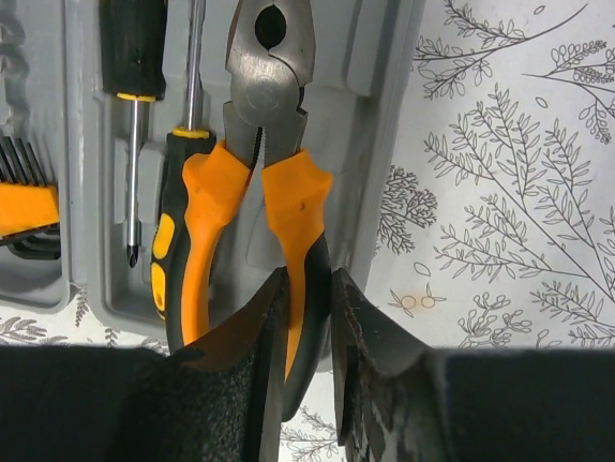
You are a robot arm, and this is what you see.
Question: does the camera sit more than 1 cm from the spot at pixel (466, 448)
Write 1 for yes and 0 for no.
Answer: 1

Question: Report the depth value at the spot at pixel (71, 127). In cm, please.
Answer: Around 16.7 cm

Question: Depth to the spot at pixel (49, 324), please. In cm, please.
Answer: Around 22.7 cm

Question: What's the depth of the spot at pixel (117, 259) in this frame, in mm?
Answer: Around 184 mm

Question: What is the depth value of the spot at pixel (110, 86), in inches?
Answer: Around 6.3 in

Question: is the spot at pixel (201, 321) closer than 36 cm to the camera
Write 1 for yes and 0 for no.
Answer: 1

